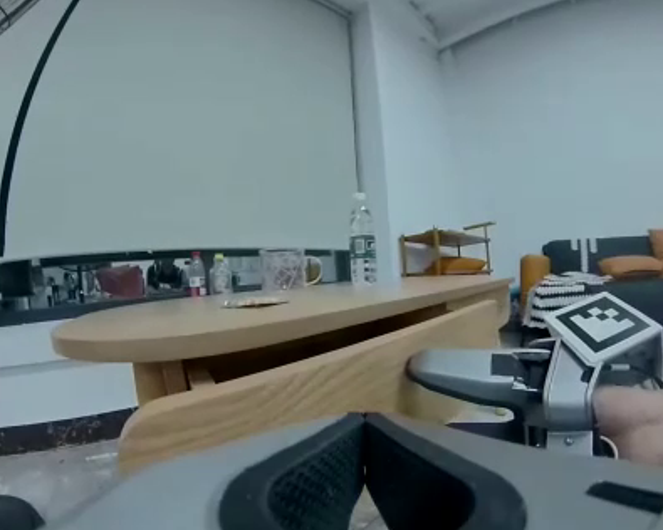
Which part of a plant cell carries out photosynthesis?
The chloroplast

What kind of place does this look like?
It looks like an indoor room with white walls and lounge-style furniture.

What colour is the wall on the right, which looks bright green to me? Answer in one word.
White

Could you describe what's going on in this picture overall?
A pale wooden table with a rounded end stands in a white-walled room, with its drawer pulled open and some bottles and a clear mug on top. Gripper jaws show at the bottom, and another gripper with a black-and-white marker is at the right, by the drawer. A sofa with orange cushions and a small wooden rack are in the background.

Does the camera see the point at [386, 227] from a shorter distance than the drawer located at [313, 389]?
nope

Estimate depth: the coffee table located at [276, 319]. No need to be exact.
0.2 meters

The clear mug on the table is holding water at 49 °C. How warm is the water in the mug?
49 °C

